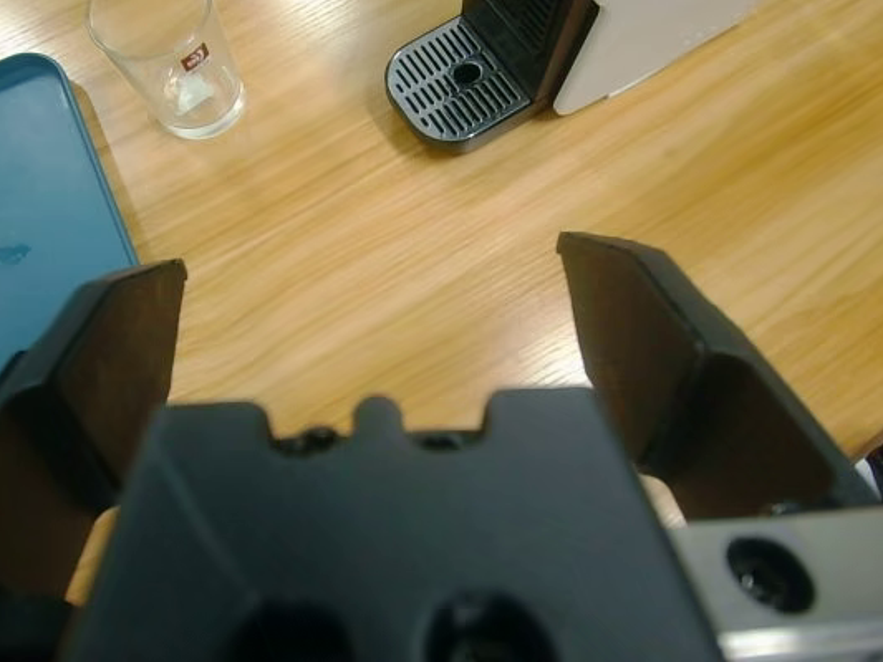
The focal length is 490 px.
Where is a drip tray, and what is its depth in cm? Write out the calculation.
Position in the image: (449, 86)
Edges: (416, 40), (485, 132)
Size in the image = √((485 − 416)² + (132 − 40)²) = 115 px
Actual size ≈ 8.1 cm
Depth = focal length × actual size ÷ size in the image = 490 × 8.1 ÷ 115 = 34.5 cm
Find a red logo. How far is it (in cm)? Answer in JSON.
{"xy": [199, 57], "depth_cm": 28.6}
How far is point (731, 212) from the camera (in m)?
0.325
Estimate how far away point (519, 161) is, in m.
0.340
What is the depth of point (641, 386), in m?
0.086
